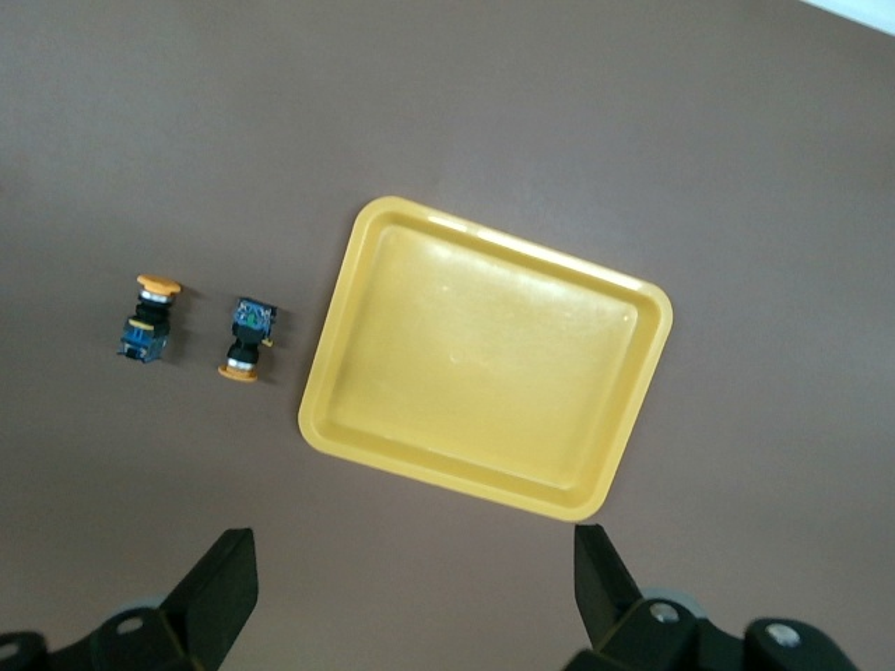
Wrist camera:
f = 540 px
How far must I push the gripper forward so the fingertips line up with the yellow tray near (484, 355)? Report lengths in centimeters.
Roughly 40.8 cm.
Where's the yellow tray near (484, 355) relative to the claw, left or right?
Confirmed: right.
